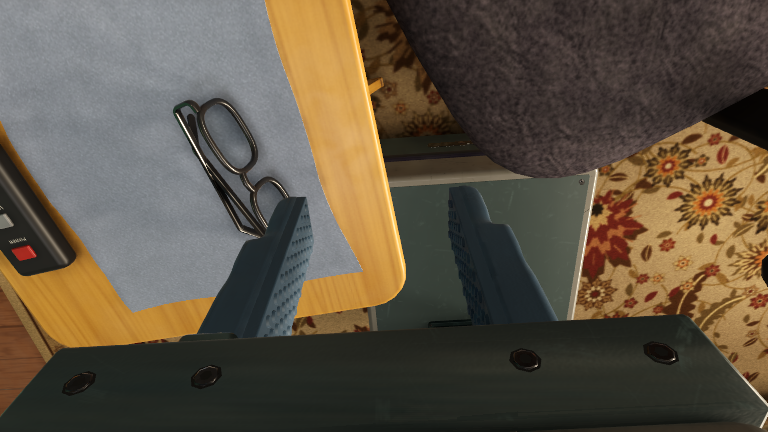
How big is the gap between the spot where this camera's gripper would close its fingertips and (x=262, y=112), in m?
0.202

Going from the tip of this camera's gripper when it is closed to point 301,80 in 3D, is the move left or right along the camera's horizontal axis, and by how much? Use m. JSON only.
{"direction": "left", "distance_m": 0.058}

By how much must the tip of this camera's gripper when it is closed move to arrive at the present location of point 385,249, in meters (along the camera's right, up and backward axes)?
(0.003, -0.030, -0.223)

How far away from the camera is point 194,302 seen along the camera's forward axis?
16.29 inches

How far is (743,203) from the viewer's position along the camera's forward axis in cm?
107.6

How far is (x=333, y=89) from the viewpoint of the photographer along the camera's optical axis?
321mm

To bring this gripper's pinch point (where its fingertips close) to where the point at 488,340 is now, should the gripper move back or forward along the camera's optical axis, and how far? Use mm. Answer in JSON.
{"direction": "back", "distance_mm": 91}

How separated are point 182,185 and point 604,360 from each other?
35.2 centimetres

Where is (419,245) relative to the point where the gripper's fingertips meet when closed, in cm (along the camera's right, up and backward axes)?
(6.9, -5.6, -67.2)

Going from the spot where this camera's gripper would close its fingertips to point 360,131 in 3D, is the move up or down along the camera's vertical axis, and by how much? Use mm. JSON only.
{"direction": "up", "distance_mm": 64}

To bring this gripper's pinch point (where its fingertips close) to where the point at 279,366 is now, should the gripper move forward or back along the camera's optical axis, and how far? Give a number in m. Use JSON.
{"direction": "back", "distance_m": 0.093}

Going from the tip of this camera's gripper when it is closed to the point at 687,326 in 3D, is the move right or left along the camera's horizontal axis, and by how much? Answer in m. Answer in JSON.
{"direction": "right", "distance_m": 0.052}

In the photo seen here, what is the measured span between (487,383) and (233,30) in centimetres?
30.5

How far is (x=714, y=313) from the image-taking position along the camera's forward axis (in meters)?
1.239

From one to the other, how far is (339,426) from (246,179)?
280 mm

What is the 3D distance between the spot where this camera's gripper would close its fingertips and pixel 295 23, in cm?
19.8

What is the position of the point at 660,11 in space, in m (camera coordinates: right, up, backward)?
(0.266, 0.197, -0.426)

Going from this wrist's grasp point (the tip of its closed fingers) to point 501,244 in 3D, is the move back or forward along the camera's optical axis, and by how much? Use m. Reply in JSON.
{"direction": "back", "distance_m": 0.043}

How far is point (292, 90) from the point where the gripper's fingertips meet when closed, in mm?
193

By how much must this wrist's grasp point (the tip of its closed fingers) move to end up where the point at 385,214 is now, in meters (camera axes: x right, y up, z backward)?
(0.003, 0.001, -0.206)
